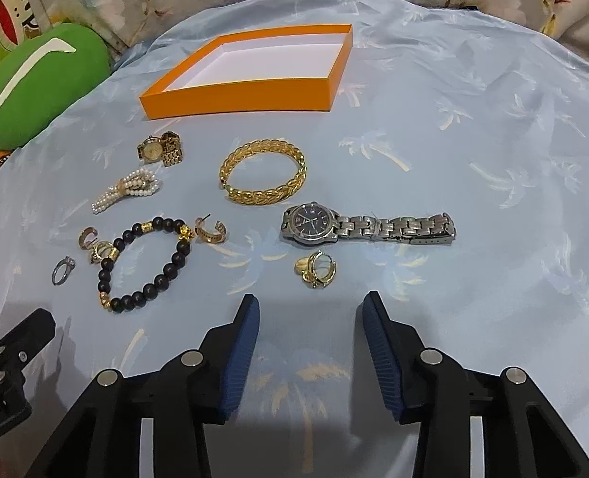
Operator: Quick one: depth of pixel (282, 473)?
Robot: 9 centimetres.
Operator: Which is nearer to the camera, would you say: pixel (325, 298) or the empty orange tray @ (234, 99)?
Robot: Pixel (325, 298).
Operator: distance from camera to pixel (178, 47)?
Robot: 41 centimetres.
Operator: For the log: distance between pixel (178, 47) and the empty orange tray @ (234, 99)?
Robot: 30 centimetres.
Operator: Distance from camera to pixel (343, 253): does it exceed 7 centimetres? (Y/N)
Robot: Y.
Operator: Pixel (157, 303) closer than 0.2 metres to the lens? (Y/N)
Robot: Y.
